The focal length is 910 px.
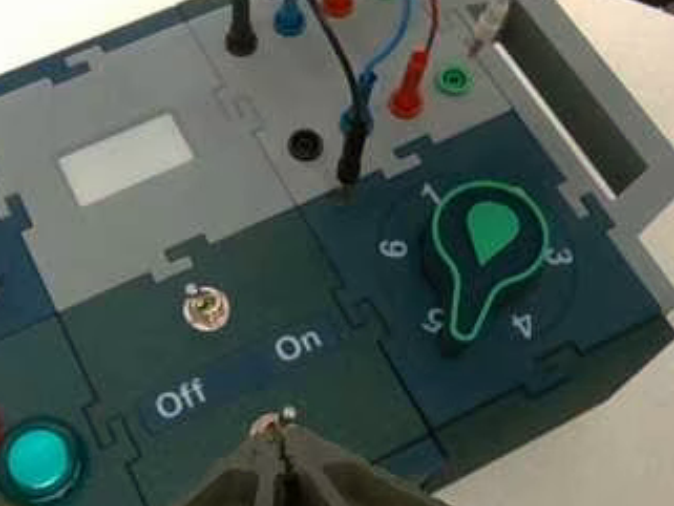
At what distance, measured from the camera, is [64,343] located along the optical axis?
0.318 m

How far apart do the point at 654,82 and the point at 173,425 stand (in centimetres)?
33.0

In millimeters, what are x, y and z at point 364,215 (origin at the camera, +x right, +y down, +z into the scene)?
(9, -14, 354)

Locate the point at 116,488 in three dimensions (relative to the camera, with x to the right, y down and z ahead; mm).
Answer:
(-75, 80, 298)

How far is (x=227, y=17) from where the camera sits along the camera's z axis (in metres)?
0.388

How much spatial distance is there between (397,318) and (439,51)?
0.122 meters

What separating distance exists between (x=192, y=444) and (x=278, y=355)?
44 mm

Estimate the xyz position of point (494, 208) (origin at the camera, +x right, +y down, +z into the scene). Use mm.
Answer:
(55, -15, 336)

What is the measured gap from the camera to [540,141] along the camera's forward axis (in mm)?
376

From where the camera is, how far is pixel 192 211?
34.7 cm

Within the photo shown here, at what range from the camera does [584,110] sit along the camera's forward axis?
397 mm

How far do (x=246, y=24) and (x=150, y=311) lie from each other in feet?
0.423

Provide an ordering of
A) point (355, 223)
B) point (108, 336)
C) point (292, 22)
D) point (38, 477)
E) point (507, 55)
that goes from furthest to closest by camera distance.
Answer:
point (507, 55) → point (292, 22) → point (355, 223) → point (108, 336) → point (38, 477)

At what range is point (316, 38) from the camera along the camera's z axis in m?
0.387

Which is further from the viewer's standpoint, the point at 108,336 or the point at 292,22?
the point at 292,22

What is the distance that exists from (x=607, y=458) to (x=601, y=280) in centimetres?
10.4

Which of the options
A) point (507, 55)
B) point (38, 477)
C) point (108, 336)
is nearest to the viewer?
point (38, 477)

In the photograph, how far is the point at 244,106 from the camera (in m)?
0.370

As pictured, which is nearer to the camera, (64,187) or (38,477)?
(38,477)

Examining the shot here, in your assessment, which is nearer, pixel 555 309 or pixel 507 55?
pixel 555 309

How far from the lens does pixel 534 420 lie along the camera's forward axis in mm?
339

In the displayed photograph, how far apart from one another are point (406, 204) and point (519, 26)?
0.109m

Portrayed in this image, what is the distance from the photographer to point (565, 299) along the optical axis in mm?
346
